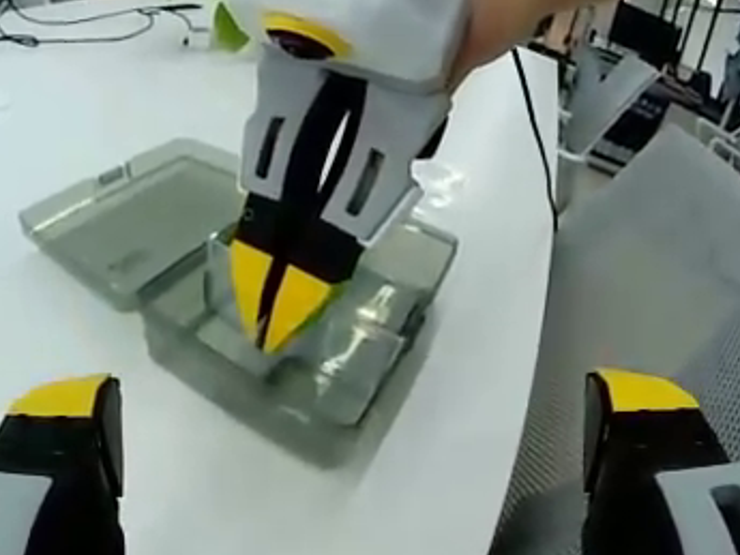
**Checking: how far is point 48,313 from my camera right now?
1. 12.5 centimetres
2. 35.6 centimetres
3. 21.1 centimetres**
3. 21.1 centimetres

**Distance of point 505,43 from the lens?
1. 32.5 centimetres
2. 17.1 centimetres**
2. 17.1 centimetres

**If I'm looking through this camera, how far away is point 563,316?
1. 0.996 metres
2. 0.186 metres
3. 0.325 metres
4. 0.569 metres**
3. 0.325 metres

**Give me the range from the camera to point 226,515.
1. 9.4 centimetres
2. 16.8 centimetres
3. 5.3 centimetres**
2. 16.8 centimetres

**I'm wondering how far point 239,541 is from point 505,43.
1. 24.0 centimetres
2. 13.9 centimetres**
1. 24.0 centimetres

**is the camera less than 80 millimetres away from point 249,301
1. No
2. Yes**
1. No

